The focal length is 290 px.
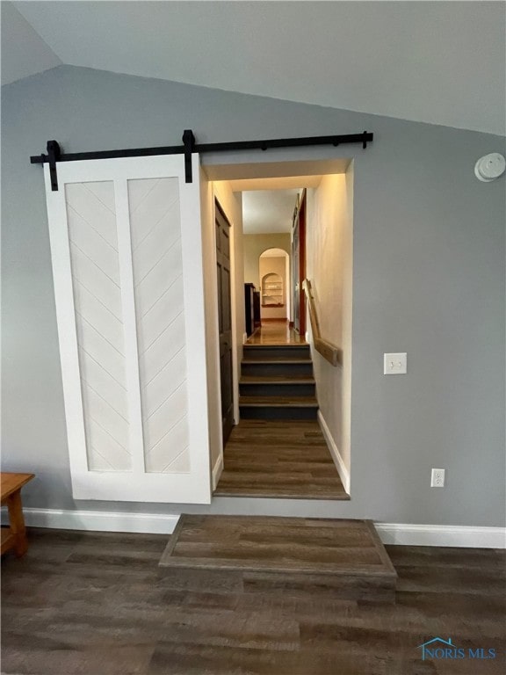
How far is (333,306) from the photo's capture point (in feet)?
8.02

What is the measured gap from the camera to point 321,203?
9.47ft

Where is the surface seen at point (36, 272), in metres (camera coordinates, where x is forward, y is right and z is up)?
(1.89, -1.40, 0.42)

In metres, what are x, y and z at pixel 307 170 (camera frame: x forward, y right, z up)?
(1.84, 0.34, 1.05)

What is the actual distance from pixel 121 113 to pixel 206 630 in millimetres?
2795

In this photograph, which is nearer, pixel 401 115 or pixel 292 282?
pixel 401 115

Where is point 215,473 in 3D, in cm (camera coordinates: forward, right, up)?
(205, -26, -95)

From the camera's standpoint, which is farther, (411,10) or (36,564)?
(36,564)

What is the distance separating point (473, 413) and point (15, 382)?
2940 mm

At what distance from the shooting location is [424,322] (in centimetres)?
174

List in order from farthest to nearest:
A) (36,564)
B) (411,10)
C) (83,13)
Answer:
(36,564)
(83,13)
(411,10)

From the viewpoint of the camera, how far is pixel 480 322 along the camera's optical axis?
1721 millimetres

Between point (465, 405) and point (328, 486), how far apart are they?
99cm

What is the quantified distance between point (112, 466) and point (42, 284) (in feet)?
4.20

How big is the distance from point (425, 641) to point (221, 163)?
8.63ft

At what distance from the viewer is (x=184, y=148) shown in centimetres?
171

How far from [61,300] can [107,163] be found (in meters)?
0.88

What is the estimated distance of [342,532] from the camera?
5.81 feet

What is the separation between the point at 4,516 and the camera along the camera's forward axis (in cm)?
211

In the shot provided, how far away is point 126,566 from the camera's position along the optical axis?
5.69 feet

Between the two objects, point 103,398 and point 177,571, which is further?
point 103,398

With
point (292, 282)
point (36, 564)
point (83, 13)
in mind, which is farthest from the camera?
point (292, 282)

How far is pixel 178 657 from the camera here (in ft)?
4.13
